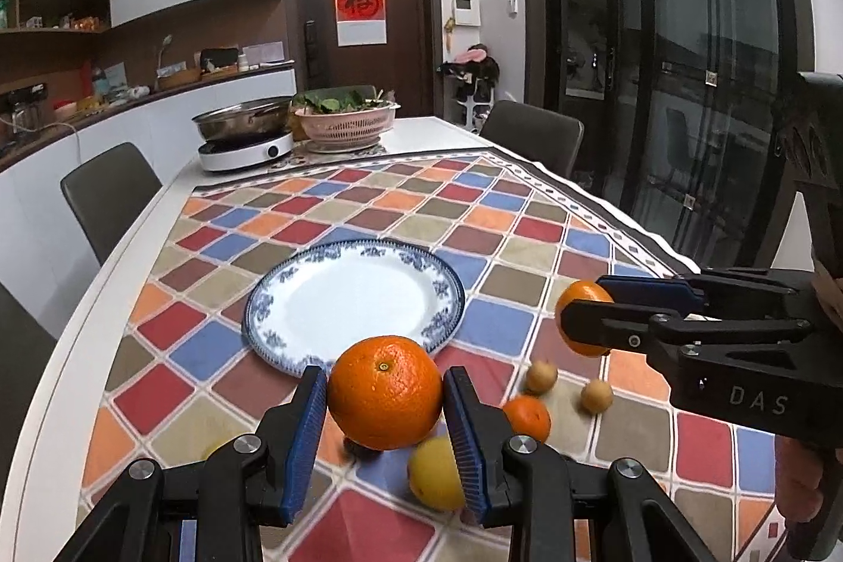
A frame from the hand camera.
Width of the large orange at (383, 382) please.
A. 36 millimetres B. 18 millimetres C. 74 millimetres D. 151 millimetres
A
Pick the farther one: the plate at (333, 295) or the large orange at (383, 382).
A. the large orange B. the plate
B
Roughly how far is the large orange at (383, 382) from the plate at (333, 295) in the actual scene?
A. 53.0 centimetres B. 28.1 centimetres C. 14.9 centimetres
B
